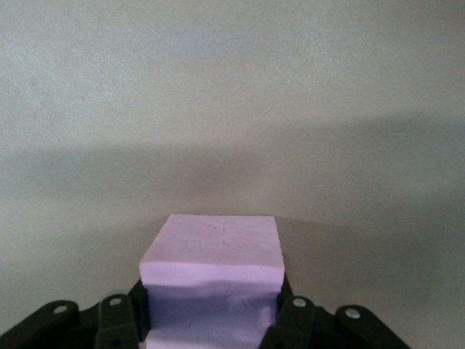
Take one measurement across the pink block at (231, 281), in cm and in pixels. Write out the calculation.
Actual span ~ 6.0 cm
Endpoints: (142, 281), (282, 281)
Apparent span = 282 - 142 = 140 px
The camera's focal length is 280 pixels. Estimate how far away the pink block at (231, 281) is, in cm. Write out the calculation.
Distance from the camera = focal length * actual span / apparent span = 280 * 6.0 / 140 = 12.0 cm
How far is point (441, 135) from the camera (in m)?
0.158
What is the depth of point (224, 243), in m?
0.137
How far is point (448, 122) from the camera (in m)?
0.157
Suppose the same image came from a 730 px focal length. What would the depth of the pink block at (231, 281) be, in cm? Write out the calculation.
Distance from the camera = focal length * actual span / apparent span = 730 * 6.0 / 140 = 31.3 cm
